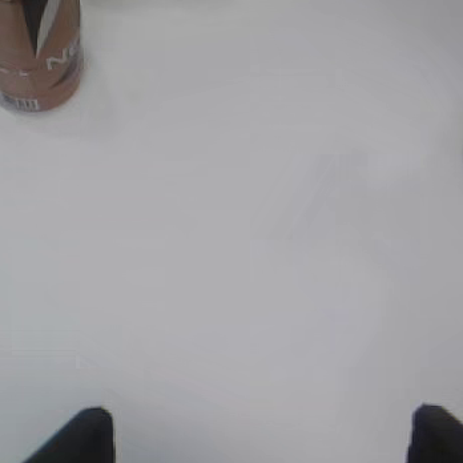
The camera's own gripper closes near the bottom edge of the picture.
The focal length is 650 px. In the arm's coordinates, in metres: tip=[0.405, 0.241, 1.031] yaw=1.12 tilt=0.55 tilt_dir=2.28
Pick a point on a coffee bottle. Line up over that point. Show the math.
Coffee bottle: pixel (24, 27)
Spot straight below the gripper: (148, 394)
Gap right in the picture ≈ -0.066 m
Gap up in the picture ≈ 0.166 m
Picture right, in the arm's axes = (cos(yaw), sin(yaw)) = (cos(1.12), sin(1.12)) = (0.436, 0.900)
Picture up, in the arm's axes = (-sin(yaw), cos(yaw)) = (-0.900, 0.436)
Move = gap right × picture right + gap up × picture up = -0.066 × (0.436, 0.900) + 0.166 × (-0.900, 0.436) = (-0.178, 0.013) m
Target = tip + move = (0.405, 0.241) + (-0.178, 0.013) = (0.227, 0.254) m
Distance to move = √((-0.178)² + 0.013²) = 0.178 m
Lined up to begin with (within 0.02 m)? 0.178 ≥ 0.02, so no
